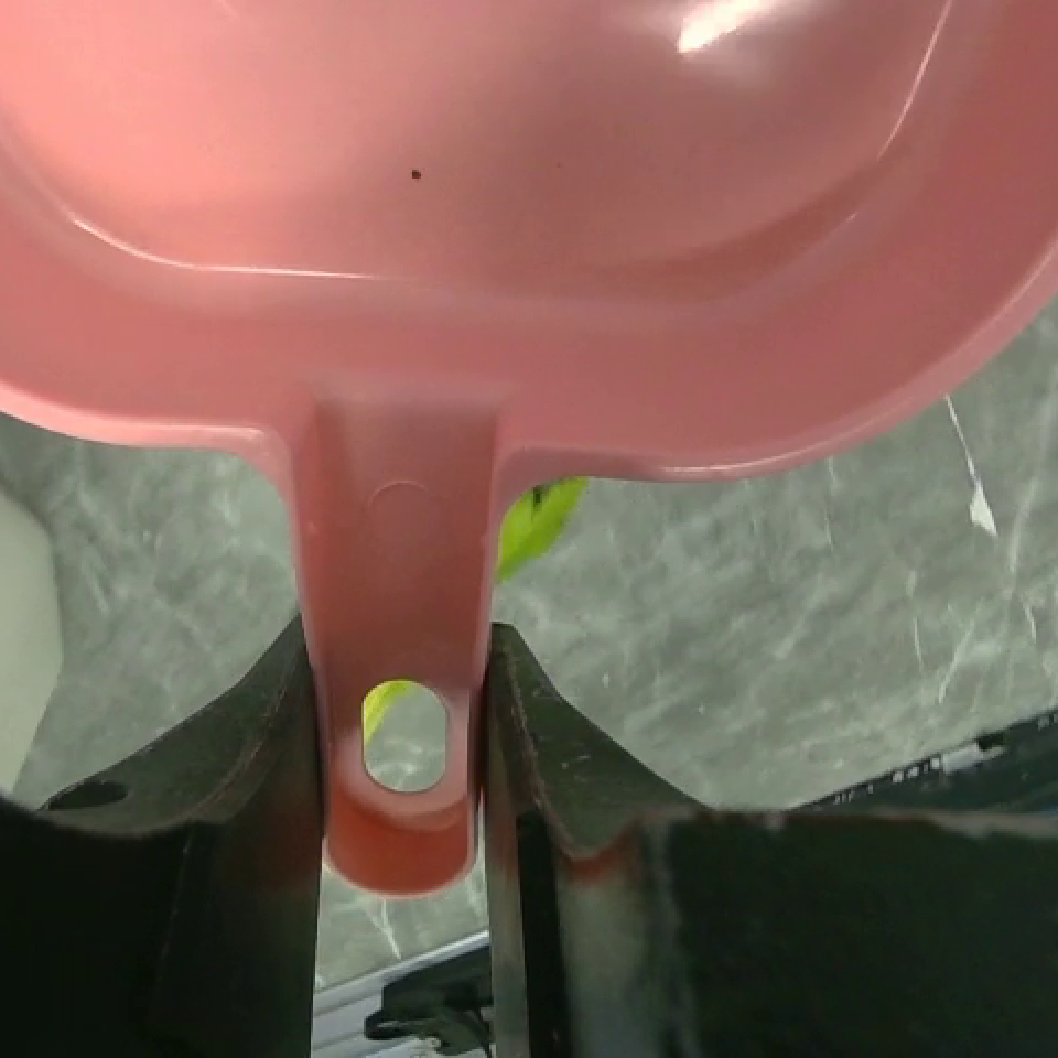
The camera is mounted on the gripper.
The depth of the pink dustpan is 11.9cm.
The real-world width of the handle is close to 2.5cm.
